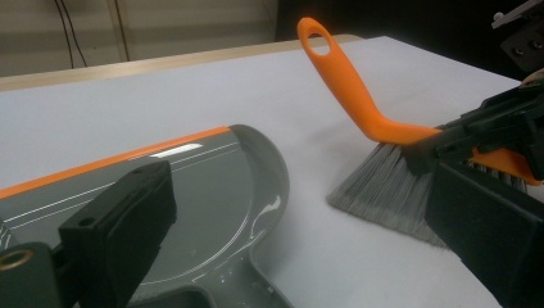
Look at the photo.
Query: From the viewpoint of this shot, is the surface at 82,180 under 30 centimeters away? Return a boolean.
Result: true
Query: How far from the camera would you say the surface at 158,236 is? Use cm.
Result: 7.7 centimeters
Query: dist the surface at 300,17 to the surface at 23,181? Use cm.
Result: 152.4 centimeters
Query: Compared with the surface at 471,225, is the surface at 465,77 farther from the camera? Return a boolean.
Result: true
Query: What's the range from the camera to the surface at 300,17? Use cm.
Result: 148.2 centimeters
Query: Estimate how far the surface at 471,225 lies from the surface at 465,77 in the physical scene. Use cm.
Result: 52.3 centimeters
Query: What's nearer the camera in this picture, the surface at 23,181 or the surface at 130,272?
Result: the surface at 130,272
